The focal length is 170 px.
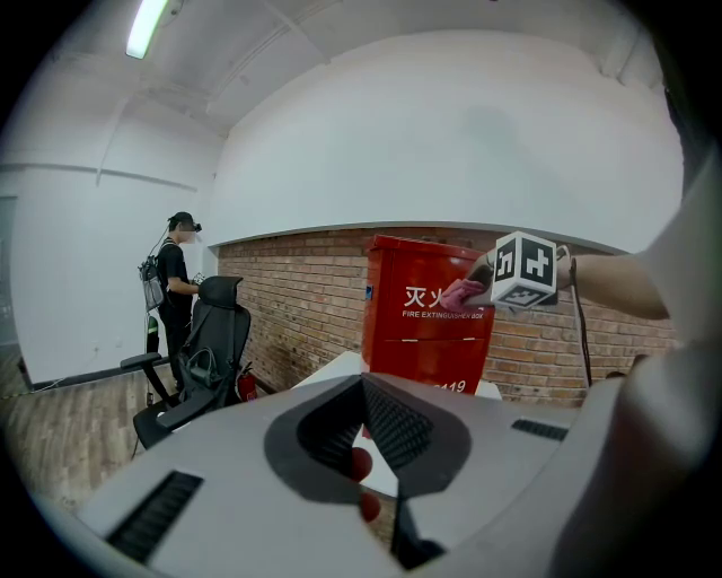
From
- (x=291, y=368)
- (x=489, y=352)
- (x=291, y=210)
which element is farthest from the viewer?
(x=291, y=368)

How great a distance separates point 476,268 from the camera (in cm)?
29.5

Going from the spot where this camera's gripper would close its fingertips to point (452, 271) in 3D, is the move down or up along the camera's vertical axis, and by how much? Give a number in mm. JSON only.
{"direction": "up", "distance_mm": 93}

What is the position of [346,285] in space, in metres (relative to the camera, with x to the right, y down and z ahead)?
(-0.071, -0.023, 0.967)

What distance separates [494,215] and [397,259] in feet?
1.682

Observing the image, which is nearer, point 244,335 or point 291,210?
point 244,335

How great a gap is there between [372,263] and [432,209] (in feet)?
1.347

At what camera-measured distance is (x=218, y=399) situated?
1.861 ft

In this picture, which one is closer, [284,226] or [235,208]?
[284,226]

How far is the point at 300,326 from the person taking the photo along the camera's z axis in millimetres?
1153

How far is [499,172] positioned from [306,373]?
1595mm

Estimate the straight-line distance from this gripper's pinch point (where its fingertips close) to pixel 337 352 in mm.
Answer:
980

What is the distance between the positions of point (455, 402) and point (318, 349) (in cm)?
112.5

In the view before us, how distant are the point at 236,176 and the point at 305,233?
4.046ft

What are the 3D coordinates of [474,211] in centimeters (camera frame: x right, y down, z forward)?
(44.2, -29.8, 54.8)

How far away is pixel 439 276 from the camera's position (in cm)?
35.6

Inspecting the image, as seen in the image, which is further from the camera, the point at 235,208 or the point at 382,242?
the point at 235,208

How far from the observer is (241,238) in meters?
1.270

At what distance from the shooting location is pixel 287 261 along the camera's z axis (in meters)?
1.187

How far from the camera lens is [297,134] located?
943 millimetres

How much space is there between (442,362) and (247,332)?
0.810 m

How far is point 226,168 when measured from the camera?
4.931 feet

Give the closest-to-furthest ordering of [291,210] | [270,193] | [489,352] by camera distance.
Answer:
[489,352], [291,210], [270,193]

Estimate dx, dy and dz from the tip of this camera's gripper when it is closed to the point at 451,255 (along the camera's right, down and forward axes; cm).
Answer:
(19.8, -12.8, 23.9)

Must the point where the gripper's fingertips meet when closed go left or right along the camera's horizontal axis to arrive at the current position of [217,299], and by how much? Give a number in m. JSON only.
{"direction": "left", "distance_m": 0.774}

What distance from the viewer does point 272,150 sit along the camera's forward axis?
1071 mm

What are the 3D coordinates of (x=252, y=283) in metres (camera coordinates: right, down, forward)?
(-0.993, -0.049, 1.428)
